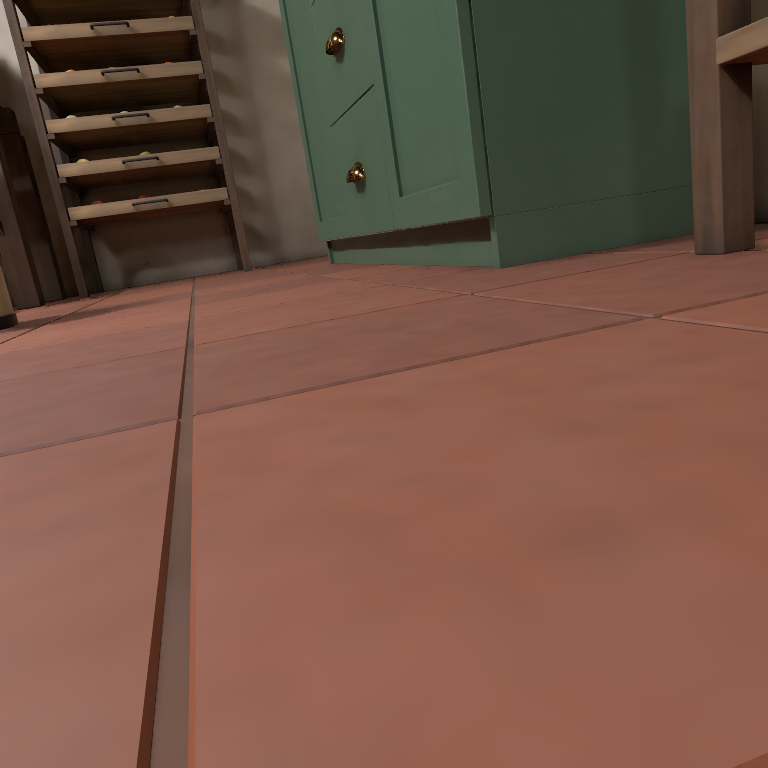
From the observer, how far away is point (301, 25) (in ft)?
5.38

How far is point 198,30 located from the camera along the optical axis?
7.614 ft

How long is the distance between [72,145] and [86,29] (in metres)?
0.45

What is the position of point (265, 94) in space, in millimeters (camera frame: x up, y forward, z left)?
(1282, 2834, 525)

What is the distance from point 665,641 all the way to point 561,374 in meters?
0.19

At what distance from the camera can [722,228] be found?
0.63m

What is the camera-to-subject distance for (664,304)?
42.0 cm

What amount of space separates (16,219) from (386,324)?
6.833 feet

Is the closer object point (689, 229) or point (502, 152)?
point (502, 152)

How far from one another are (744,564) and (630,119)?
907 mm

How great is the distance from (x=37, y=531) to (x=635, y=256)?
0.72 m

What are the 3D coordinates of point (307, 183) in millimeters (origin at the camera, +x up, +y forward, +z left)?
(925, 2953, 353)

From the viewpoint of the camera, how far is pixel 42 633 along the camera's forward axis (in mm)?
141

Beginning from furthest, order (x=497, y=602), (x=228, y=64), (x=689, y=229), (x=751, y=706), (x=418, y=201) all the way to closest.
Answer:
(x=228, y=64) → (x=418, y=201) → (x=689, y=229) → (x=497, y=602) → (x=751, y=706)

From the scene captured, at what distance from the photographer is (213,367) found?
44.9 centimetres

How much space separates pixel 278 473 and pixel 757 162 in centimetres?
98.4

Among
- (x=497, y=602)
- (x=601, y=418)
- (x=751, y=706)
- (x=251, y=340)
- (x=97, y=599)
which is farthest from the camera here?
(x=251, y=340)

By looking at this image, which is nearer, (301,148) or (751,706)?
(751,706)

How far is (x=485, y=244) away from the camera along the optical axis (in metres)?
0.93

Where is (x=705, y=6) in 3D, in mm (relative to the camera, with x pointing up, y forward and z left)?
(353, 599, -301)

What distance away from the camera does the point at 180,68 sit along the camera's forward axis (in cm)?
233.1

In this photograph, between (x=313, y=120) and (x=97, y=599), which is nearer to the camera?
(x=97, y=599)

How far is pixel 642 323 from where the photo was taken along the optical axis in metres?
0.37
